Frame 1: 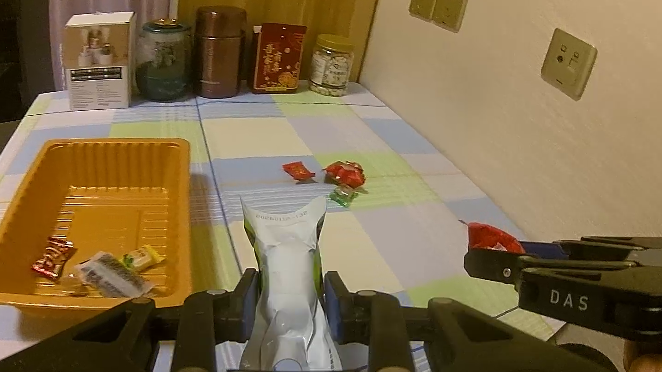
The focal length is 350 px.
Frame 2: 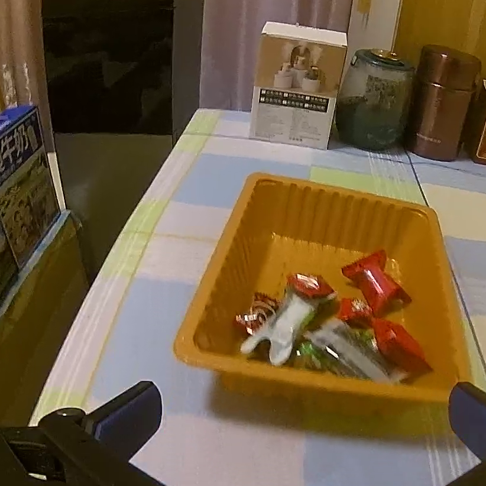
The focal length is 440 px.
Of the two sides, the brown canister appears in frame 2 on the right.
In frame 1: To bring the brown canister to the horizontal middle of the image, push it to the right.
